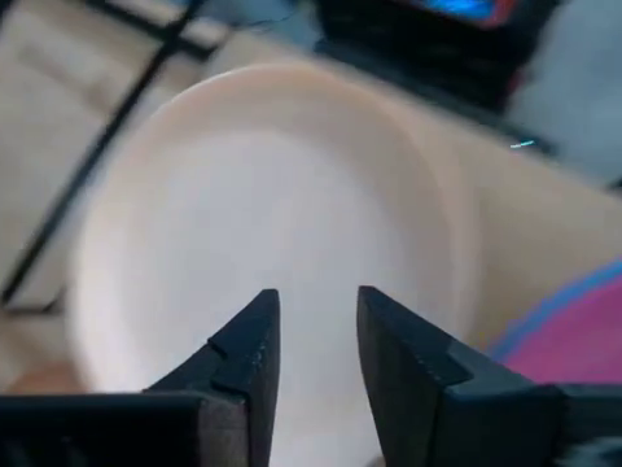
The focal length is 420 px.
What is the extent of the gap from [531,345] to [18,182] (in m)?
0.51

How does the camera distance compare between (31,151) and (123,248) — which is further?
(31,151)

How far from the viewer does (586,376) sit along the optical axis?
0.14 meters

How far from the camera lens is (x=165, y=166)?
0.23 meters

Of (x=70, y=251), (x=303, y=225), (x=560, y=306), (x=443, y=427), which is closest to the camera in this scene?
(x=443, y=427)

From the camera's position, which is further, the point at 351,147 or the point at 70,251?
the point at 70,251

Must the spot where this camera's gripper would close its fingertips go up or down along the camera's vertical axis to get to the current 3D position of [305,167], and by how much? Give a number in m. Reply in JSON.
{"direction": "up", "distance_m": 0.052}

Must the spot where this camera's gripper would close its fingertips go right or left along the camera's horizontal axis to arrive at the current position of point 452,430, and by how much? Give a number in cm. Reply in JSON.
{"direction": "right", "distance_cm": 1.8}

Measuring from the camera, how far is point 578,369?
5.50 inches

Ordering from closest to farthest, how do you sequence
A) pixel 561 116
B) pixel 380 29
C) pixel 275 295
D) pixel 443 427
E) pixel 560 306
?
1. pixel 443 427
2. pixel 275 295
3. pixel 560 306
4. pixel 380 29
5. pixel 561 116

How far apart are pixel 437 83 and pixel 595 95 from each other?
43.3cm

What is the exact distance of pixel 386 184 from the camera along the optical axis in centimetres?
20.3

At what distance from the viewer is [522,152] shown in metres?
0.19

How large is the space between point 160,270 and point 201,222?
3.5 centimetres

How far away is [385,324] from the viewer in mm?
84

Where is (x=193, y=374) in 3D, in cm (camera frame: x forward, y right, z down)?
(6.1, -1.7, 2.1)

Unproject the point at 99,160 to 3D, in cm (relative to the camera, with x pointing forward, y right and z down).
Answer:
(42.5, -22.3, -7.7)

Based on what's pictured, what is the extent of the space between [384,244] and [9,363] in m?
0.42

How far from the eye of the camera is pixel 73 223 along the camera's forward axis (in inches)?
16.42

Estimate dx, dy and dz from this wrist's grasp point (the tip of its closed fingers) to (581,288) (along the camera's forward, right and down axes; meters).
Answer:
(0.021, 0.078, -0.002)

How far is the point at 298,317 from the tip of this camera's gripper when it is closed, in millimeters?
94

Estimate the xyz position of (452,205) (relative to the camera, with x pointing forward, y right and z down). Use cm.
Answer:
(19.4, 6.3, -1.3)

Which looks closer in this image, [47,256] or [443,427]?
[443,427]

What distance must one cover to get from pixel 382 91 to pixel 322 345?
12.7 centimetres

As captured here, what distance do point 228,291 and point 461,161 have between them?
0.13 meters

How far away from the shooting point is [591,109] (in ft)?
3.71

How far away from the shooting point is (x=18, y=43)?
19.08 inches
